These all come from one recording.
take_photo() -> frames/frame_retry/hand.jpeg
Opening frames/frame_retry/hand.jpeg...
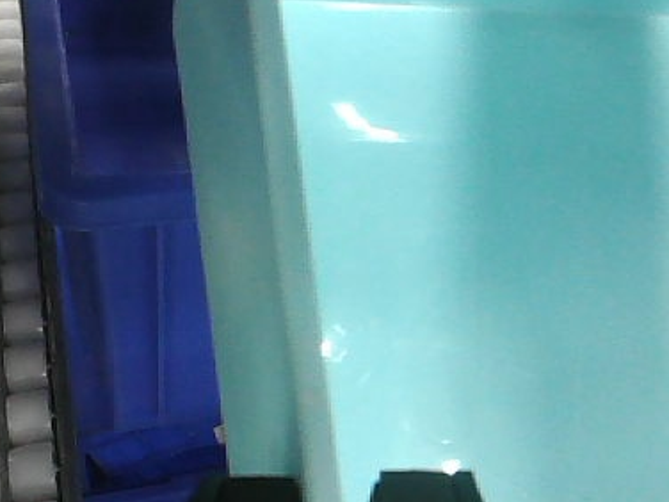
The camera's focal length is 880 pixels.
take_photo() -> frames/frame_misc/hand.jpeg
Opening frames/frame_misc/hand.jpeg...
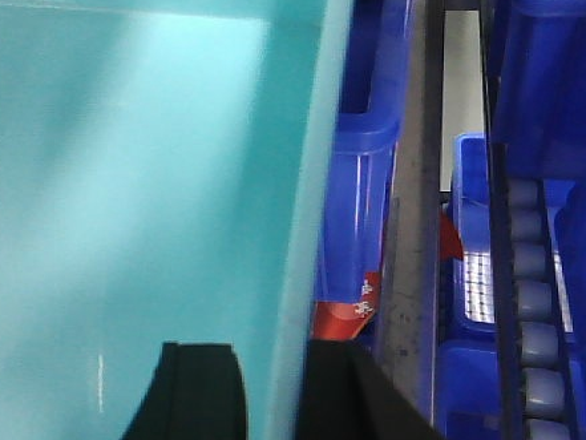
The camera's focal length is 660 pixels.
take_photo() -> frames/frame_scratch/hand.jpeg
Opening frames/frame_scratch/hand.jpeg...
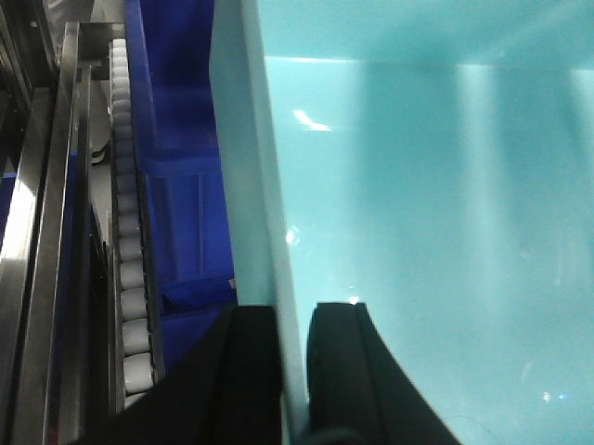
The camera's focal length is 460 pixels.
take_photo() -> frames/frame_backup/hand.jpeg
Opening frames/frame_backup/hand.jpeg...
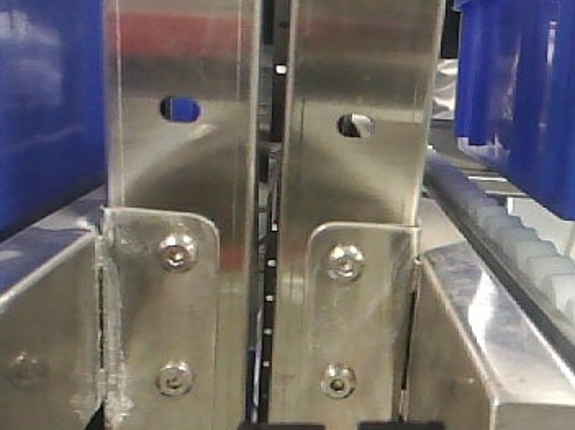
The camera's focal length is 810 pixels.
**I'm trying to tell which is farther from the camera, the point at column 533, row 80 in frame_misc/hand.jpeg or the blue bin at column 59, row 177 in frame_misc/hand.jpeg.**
The point at column 533, row 80 in frame_misc/hand.jpeg.

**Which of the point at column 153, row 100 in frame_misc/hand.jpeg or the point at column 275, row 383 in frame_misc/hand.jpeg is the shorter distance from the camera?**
The point at column 275, row 383 in frame_misc/hand.jpeg.

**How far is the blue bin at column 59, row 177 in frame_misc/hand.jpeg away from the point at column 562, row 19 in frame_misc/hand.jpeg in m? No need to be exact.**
About 0.37 m.

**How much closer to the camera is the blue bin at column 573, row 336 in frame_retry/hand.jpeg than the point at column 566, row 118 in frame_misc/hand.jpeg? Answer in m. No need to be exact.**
0.29 m.

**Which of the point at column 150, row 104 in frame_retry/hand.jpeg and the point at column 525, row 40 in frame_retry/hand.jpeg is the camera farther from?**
The point at column 150, row 104 in frame_retry/hand.jpeg.

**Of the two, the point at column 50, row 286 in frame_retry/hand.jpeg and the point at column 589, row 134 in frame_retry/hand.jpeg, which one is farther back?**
The point at column 50, row 286 in frame_retry/hand.jpeg.

